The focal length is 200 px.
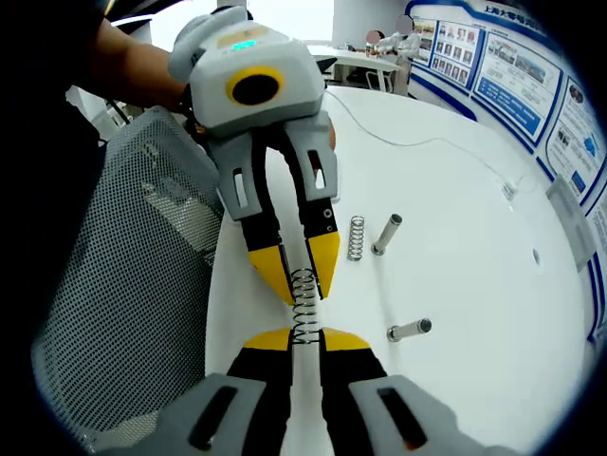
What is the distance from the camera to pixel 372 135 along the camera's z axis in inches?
13.98

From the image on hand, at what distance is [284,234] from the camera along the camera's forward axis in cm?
22.4

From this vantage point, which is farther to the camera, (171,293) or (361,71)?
(361,71)

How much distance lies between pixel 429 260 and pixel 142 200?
1.085ft

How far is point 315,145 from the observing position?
0.400ft

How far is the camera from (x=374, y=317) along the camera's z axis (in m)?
0.175

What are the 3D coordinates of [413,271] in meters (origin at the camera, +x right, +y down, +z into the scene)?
(0.119, 0.041, 0.201)

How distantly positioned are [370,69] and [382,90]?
32.5 cm

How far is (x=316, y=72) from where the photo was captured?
7.8cm

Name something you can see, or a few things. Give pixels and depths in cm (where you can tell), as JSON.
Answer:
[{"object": "pin", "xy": [388, 233], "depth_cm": 18.0}, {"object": "grey mesh chair", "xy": [143, 286]}]

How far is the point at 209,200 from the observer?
24.8 cm

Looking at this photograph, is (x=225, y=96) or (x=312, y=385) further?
(x=312, y=385)

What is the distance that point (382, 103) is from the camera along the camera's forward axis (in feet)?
1.594

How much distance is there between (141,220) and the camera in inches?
6.00

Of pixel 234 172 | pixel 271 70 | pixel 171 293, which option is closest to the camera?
pixel 271 70

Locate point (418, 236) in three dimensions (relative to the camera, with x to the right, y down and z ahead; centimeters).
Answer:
(14.2, 0.2, 22.7)

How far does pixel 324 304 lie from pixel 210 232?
0.173m

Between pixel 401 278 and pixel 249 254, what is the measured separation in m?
0.160
